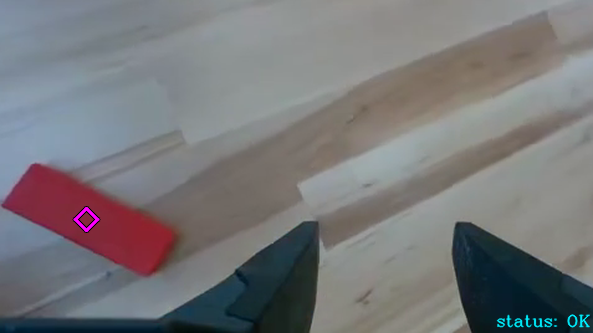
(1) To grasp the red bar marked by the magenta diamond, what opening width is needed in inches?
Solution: I'd say 1.1 inches.
